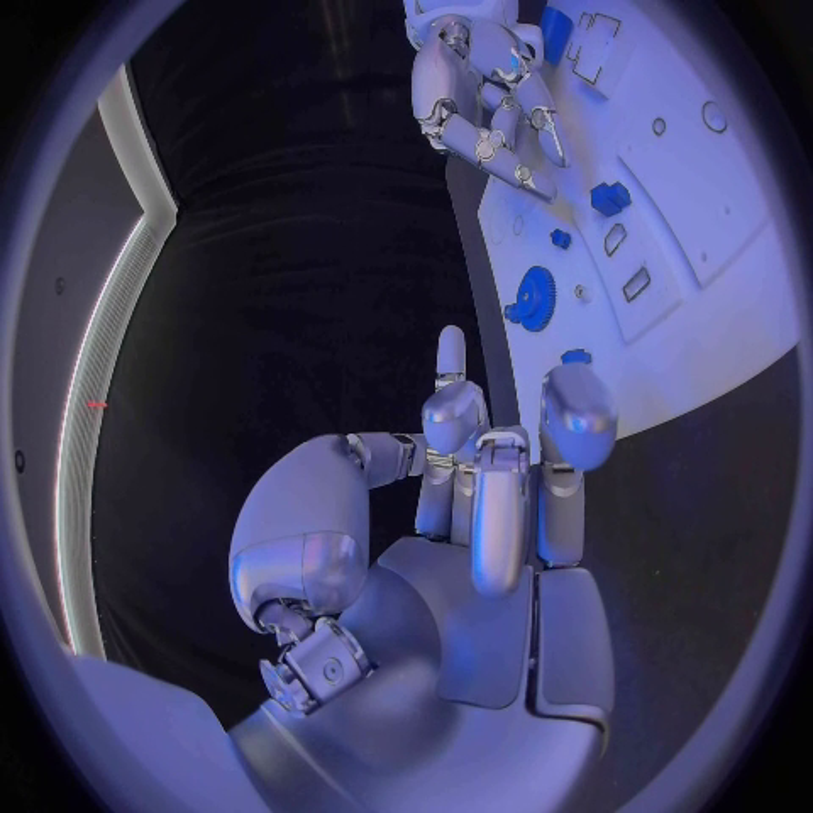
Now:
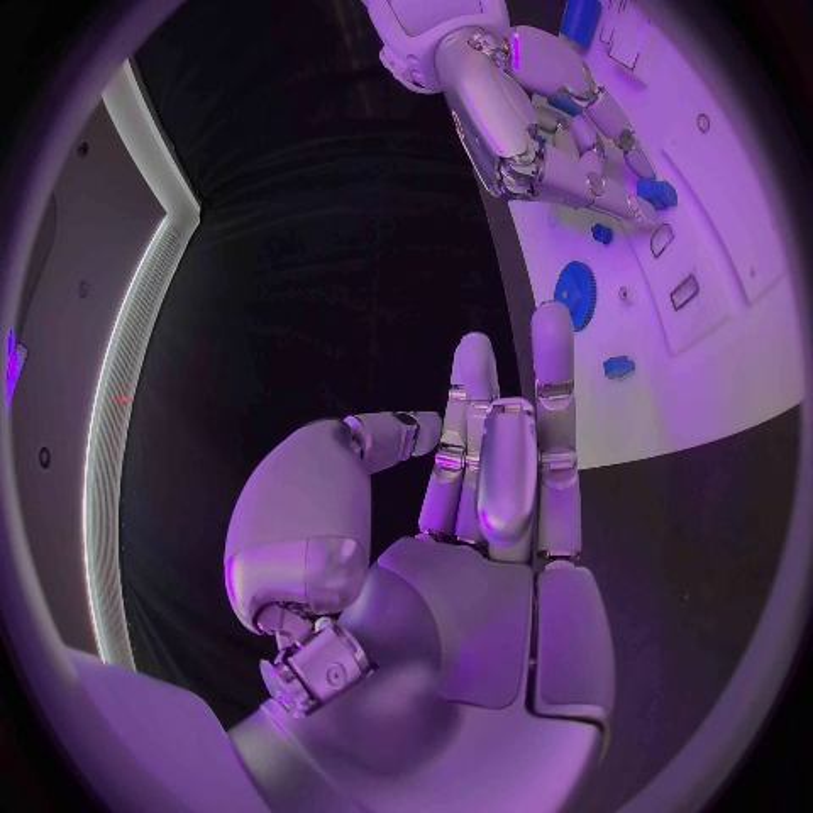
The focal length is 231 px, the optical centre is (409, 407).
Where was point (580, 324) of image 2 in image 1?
[540, 324]
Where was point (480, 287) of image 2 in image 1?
[452, 296]
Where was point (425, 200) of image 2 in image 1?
[401, 211]
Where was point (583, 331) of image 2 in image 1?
[543, 330]
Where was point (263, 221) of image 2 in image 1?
[241, 226]
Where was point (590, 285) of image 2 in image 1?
[549, 287]
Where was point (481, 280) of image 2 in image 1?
[454, 289]
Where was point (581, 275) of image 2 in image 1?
[542, 278]
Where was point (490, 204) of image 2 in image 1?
[461, 216]
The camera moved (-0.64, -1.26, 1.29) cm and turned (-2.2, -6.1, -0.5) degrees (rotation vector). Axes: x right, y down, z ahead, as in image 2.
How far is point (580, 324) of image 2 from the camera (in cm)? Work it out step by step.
In image 1: (540, 324)
Lens distortion: too large to triangulate
Estimated depth ≈ 18.6 cm
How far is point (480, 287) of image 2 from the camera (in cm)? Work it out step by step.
In image 1: (452, 296)
Lens distortion: too large to triangulate
Estimated depth ≈ 76.5 cm
